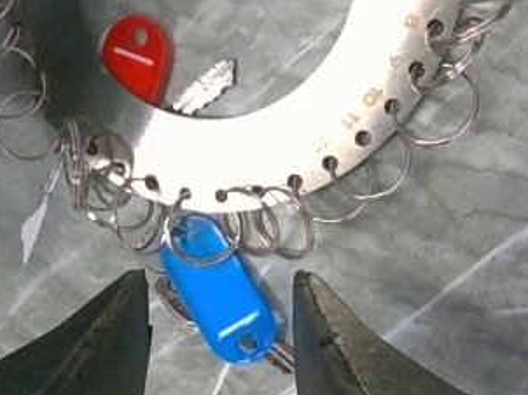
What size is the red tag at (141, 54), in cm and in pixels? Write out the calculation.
Real span ≈ 2.2 cm
Edges: (125, 87), (157, 22)
Span in the image = √((157 - 125)² + (87 - 22)²) = 72 px
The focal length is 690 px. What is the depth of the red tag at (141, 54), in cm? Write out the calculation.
Distance from the camera = focal length · real span / span in the image = 690 · 2.2 / 72 = 21.1 cm
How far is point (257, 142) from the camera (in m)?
0.200
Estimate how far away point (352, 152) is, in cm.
19.2
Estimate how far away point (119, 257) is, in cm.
22.5
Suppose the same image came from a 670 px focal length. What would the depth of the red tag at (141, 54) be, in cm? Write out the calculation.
Distance from the camera = focal length · real span / span in the image = 670 · 2.2 / 72 = 20.5 cm
